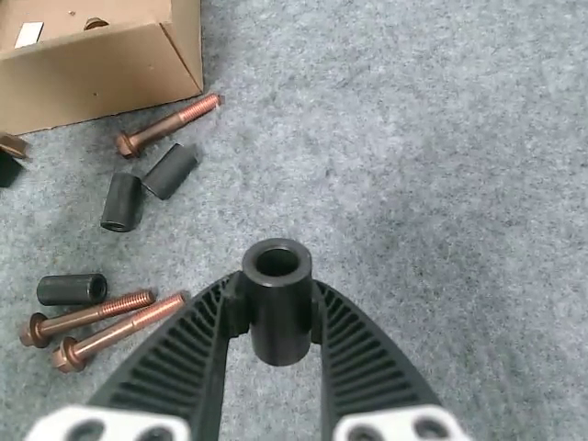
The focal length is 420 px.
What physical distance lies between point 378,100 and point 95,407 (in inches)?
9.49

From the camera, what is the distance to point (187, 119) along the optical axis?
0.282 meters

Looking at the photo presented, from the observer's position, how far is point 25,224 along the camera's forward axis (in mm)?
277

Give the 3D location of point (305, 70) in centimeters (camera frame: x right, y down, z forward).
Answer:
(1.1, -10.0, 28.9)

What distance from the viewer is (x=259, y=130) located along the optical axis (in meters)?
0.277

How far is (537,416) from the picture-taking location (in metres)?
0.193

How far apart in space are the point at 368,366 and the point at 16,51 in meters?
0.262

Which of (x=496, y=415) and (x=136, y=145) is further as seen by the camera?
(x=136, y=145)

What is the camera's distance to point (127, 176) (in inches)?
10.27

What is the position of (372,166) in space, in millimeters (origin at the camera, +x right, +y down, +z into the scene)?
(50, -29, 254)

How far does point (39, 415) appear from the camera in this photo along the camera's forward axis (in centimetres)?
23.0

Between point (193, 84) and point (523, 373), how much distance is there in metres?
0.252

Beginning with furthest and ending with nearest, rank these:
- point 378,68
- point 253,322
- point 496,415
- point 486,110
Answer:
point 378,68 → point 486,110 → point 496,415 → point 253,322

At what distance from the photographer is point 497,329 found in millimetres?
210

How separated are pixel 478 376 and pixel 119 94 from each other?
0.269m

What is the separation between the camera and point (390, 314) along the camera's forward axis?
221 millimetres

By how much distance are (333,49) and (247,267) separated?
0.224 m

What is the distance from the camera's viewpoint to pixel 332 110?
0.273 m

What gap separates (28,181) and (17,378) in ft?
0.425

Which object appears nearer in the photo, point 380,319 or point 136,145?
point 380,319

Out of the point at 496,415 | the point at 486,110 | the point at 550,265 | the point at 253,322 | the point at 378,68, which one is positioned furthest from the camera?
the point at 378,68

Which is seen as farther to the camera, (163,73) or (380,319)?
(163,73)

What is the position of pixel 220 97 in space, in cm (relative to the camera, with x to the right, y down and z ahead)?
(-4.8, -8.2, 29.2)
